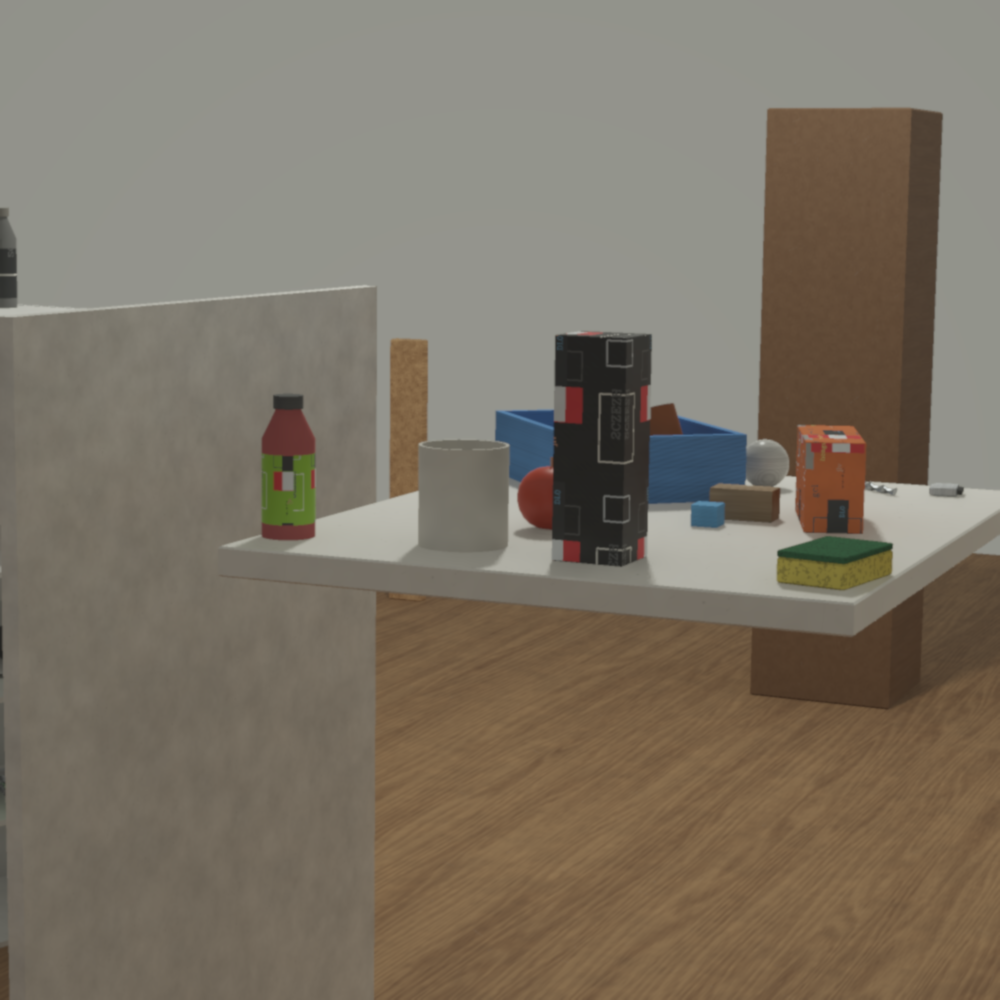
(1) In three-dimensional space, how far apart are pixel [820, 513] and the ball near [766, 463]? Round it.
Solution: 0.3 meters
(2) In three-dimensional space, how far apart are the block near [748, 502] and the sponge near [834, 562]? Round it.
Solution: 0.4 meters
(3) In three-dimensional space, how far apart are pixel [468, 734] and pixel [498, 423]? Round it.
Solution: 2.0 meters
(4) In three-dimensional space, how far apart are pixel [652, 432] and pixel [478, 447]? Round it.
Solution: 0.4 meters
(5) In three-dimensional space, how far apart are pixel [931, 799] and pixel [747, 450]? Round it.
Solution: 1.7 meters
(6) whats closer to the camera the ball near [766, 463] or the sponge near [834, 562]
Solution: The sponge
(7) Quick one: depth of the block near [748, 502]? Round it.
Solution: 2.4 meters
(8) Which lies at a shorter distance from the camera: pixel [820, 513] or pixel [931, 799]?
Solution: Pixel [820, 513]
